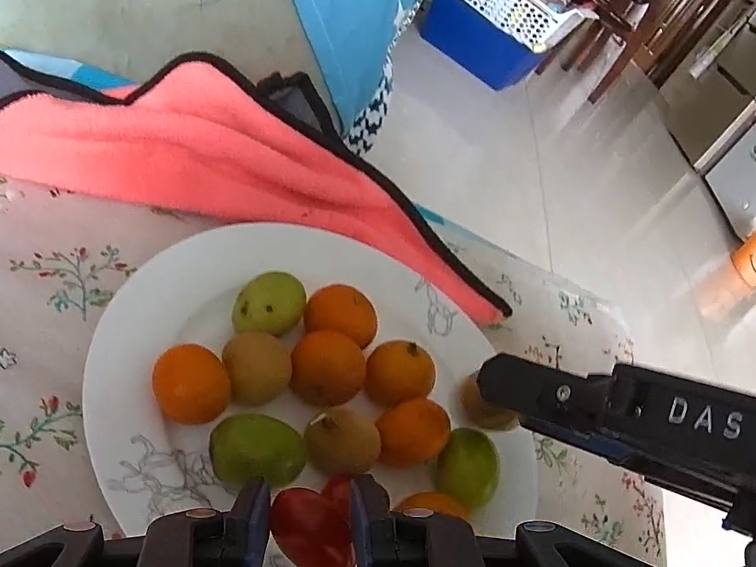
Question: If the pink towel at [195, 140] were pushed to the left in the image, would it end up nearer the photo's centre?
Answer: no

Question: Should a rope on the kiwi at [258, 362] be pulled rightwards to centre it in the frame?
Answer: yes

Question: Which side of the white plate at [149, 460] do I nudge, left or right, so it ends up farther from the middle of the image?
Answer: right

